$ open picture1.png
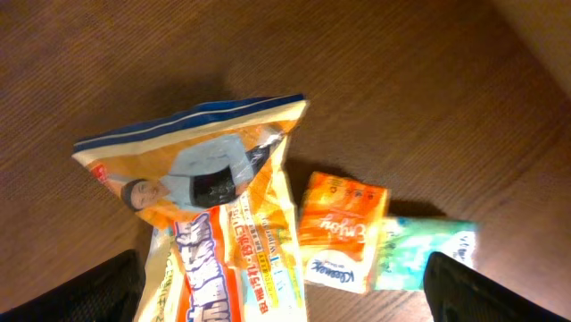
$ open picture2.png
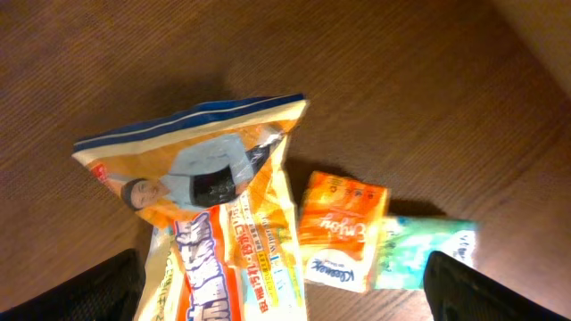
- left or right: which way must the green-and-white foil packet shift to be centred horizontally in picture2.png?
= left
